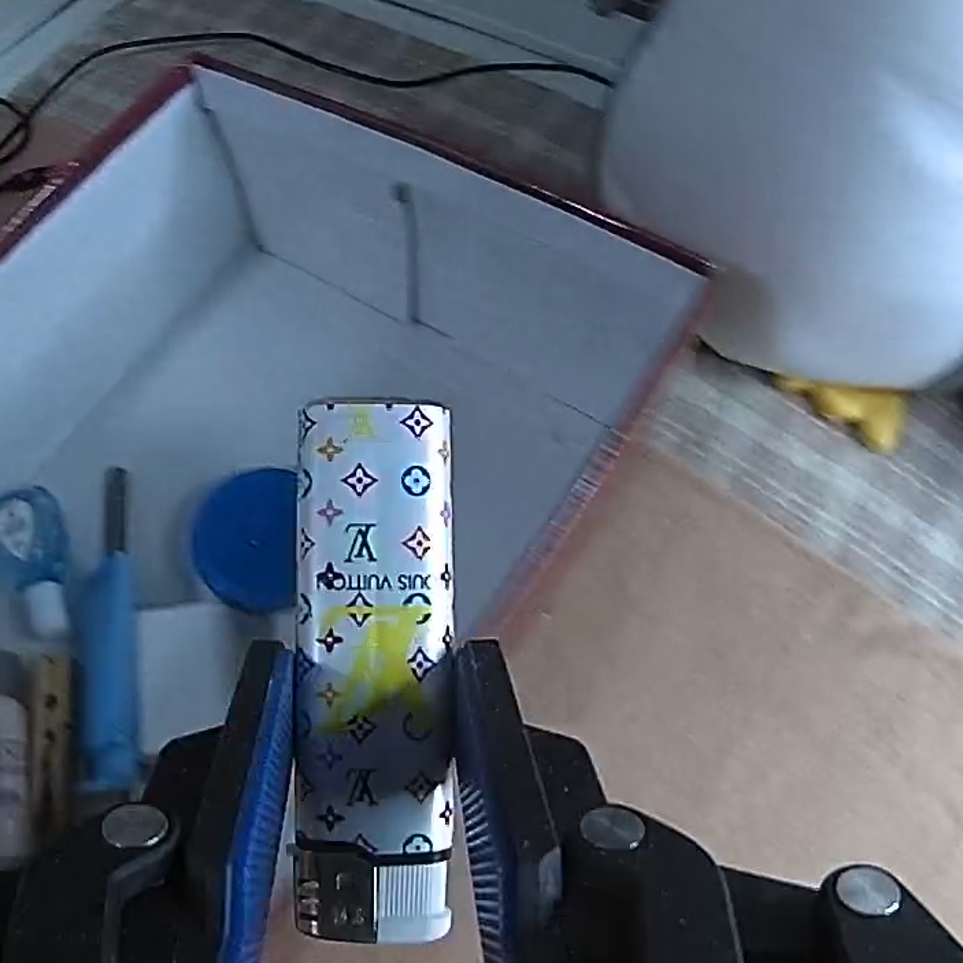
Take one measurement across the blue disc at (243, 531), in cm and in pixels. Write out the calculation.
Real size ≈ 4.8 cm
Edges: (240, 609), (247, 471)
Size in the image = √((247 − 240)² + (609 − 471)²) = 138 px
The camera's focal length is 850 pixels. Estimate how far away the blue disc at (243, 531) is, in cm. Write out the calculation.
Distance from the camera = focal length × real size / size in the image = 850 × 4.8 / 138 = 29.6 cm
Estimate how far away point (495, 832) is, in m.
0.081
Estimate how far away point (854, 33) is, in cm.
18.4
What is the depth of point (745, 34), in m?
0.214
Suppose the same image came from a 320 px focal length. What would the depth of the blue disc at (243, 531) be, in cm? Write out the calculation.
Distance from the camera = focal length × real size / size in the image = 320 × 4.8 / 138 = 11.1 cm
